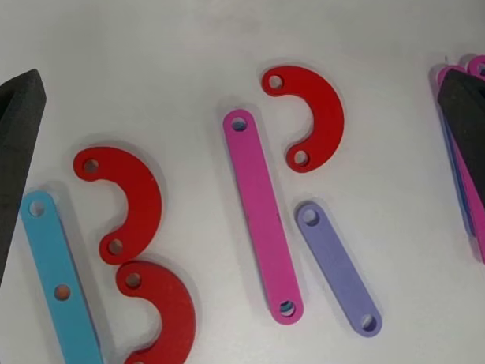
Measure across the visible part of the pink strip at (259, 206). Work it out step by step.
Real size ≈ 13.2 cm
Endpoints: (235, 110), (290, 323)
Apparent size = √((290 - 235)² + (323 - 110)²) = 220 px
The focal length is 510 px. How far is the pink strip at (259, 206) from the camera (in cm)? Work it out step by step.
Depth = focal length × real size / apparent size = 510 × 13.2 / 220 = 30.6 cm
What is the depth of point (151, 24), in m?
0.33
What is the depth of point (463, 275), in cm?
31.8
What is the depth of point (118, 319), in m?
0.30
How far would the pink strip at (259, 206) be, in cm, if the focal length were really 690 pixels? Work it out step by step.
Depth = focal length × real size / apparent size = 690 × 13.2 / 220 = 41.4 cm
